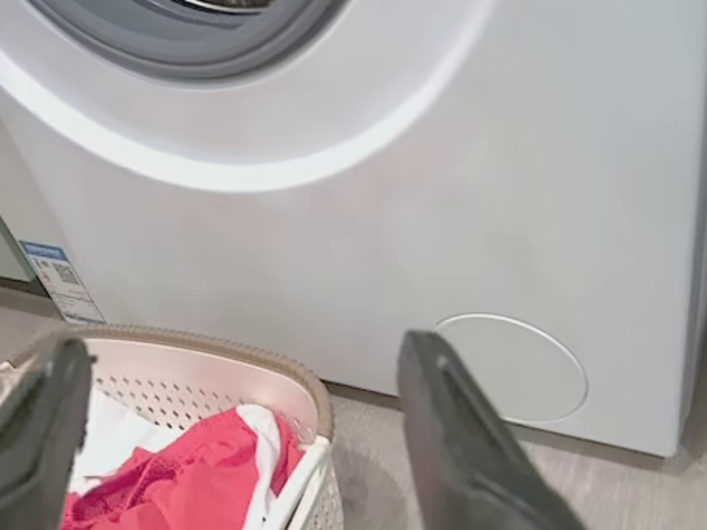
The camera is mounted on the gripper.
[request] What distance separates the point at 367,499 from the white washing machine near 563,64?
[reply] 363mm
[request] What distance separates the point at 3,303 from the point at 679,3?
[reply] 810mm
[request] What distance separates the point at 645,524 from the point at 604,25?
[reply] 349mm
